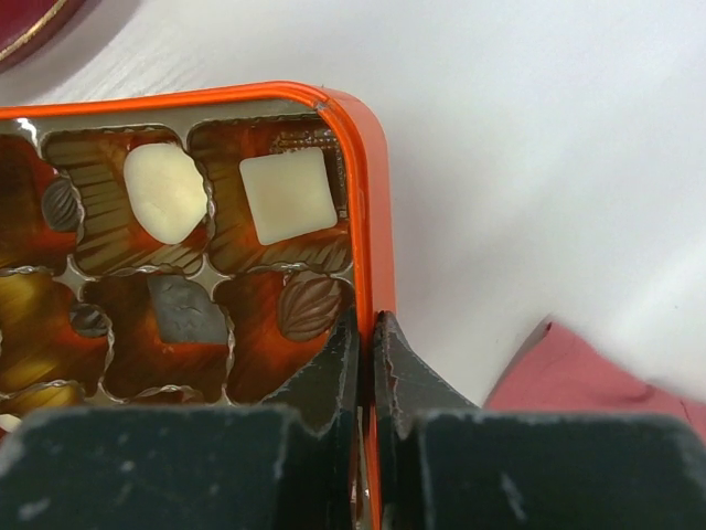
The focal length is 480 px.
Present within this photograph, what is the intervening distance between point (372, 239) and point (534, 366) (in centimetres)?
18.1

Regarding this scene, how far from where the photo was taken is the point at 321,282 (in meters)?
0.174

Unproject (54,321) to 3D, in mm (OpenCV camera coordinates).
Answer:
(-127, 24, 206)

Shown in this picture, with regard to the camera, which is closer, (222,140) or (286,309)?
(222,140)

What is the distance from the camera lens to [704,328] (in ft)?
0.924

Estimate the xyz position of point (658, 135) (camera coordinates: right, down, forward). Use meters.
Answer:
(0.173, -0.073, 0.261)

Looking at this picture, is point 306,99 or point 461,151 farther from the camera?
point 461,151

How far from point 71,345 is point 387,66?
0.646 feet

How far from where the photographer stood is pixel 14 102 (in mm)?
231

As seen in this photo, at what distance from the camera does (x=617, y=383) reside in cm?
27.3

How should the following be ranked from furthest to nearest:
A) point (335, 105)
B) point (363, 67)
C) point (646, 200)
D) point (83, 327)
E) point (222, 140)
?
point (646, 200) → point (363, 67) → point (83, 327) → point (222, 140) → point (335, 105)

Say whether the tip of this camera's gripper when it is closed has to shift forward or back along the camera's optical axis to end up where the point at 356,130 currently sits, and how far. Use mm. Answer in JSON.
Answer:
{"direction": "back", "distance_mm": 28}

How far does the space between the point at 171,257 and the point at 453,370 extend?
0.165 m

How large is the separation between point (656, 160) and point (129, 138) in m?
0.269

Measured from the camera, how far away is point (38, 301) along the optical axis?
0.202 metres

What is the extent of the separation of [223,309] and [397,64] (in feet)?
0.501

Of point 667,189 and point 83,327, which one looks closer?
point 83,327

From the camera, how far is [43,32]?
0.212 m

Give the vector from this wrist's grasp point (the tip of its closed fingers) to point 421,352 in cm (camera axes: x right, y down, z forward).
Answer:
(3.4, 3.2, 11.7)

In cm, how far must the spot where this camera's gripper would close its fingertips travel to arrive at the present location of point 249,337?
5.7

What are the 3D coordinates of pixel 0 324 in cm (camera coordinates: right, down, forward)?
(-13.9, 2.3, 19.3)

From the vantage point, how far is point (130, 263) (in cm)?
18.7

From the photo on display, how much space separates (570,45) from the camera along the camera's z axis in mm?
250

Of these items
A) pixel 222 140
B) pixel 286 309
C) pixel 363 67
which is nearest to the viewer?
pixel 222 140

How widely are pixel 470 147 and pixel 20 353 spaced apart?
0.751ft

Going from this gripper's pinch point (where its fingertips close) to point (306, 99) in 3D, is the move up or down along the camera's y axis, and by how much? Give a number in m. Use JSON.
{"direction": "up", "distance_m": 0.061}

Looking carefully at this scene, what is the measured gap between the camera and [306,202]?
16.0cm
